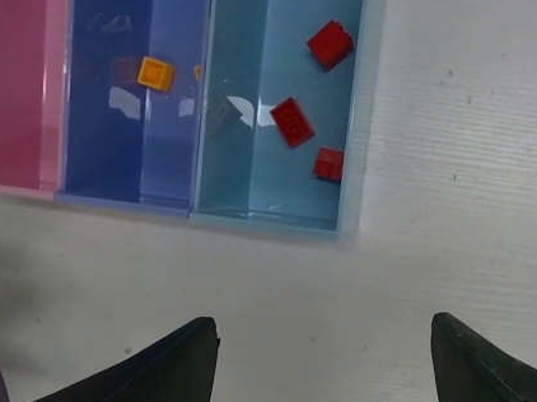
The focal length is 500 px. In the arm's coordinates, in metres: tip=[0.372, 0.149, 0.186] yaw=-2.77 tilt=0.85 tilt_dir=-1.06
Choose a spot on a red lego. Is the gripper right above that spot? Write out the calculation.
Red lego: at (331, 46)
Going straight down, the gripper lands at: (376, 282)
Offset right in the picture ≈ -0.020 m
Offset up in the picture ≈ 0.132 m
Picture right, in the arm's axes = (cos(yaw), sin(yaw)) = (cos(-2.77), sin(-2.77)) = (-0.932, -0.363)
Picture up, in the arm's axes = (-sin(yaw), cos(yaw)) = (0.363, -0.932)
Move = offset right · picture right + offset up · picture up = -0.020 · (-0.932, -0.363) + 0.132 · (0.363, -0.932) = (0.067, -0.116) m
New position = tip + move = (0.372, 0.149) + (0.067, -0.116) = (0.439, 0.033) m
Length of the move = √(0.067² + (-0.116)²) = 0.134 m
Lined up (within 0.02 m)? 0.134 ≥ 0.02, so no
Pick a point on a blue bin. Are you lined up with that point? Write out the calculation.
Blue bin: at (139, 1)
Going straight down, the gripper lands at: (376, 282)
Offset right in the picture ≈ -0.136 m
Offset up in the picture ≈ 0.169 m
Picture right, in the arm's axes = (cos(yaw), sin(yaw)) = (cos(-2.77), sin(-2.77)) = (-0.932, -0.363)
Picture up, in the arm's axes = (-sin(yaw), cos(yaw)) = (0.363, -0.932)
Move = offset right · picture right + offset up · picture up = -0.136 · (-0.932, -0.363) + 0.169 · (0.363, -0.932) = (0.188, -0.108) m
New position = tip + move = (0.372, 0.149) + (0.188, -0.108) = (0.560, 0.041) m
Length of the move = √(0.188² + (-0.108)²) = 0.217 m
Lined up (within 0.02 m)? 0.217 ≥ 0.02, so no
